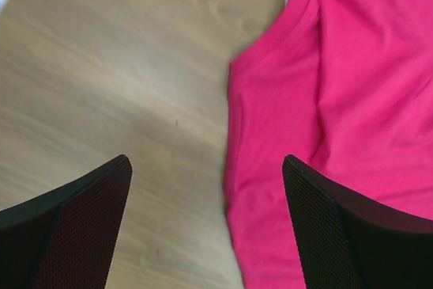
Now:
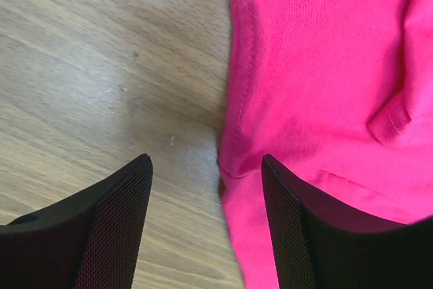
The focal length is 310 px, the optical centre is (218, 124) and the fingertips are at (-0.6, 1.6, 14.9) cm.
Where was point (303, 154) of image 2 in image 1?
[272, 180]
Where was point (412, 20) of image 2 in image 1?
[321, 102]
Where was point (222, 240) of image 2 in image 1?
[228, 249]
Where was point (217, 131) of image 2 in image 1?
[223, 167]
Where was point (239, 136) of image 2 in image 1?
[237, 168]
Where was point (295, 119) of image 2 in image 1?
[268, 159]
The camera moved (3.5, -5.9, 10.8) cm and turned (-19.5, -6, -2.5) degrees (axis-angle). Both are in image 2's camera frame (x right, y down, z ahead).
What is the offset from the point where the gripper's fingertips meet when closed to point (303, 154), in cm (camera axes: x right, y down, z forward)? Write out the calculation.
In image 1: (272, 180)
Lens distortion: small
With the camera's turn undone = (272, 180) rotated by (19.5, 6, 2.5) degrees = (306, 77)
Disparity in y = 77 − 154 = -77 px
Pixels from centre = 77 − 124 = -47 px
Depth = (focal length × move down − pixels from centre × move ahead) ÷ disparity = (310 × (-5.9) − (-47) × 10.8) ÷ (-77) = (-1829 − (-507.6)) ÷ (-77) = -1321.4 ÷ (-77) = 17.2 cm
Right of the camera = (x − centre x) × depth ÷ focal length = (303 − 218) × 17.2 ÷ 310 = 4.7 cm
Down from the camera = (y − centre y) × depth ÷ focal length = (154 − 124) × 17.2 ÷ 310 = 1.7 cm
From the fingertips = (right, down, depth) − fingertips = (4.7, 1.7, 17.2) − (-0.6, 1.6, 14.9) = (5.3, 0.1, 2.3) cm
Would the fingertips close on that exact spot? no
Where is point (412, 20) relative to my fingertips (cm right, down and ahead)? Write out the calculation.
In image 1: (321, 102)
Lens distortion: small
With the camera's turn undone = (321, 102) rotated by (19.5, 6, 2.5) degrees = (373, -9)
Disparity in x = 373 − 412 = -39 px
Pixels from centre = 373 − 218 = 155 px
Depth = (focal length × move right − pixels from centre × move ahead) ÷ disparity = (310 × 3.5 − 155 × 10.8) ÷ (-39) = (1085 − 1674) ÷ (-39) = -589 ÷ (-39) = 15.1 cm
Right of the camera ≈ 9.6 cm
Down from the camera ≈ -5.1 cm
From the fingertips = (right, down, depth) − fingertips = (9.6, -5.1, 15.1) − (-0.6, 1.6, 14.9) = (10.2, -6.7, 0.2) cm
Would the fingertips close on that exact spot? no
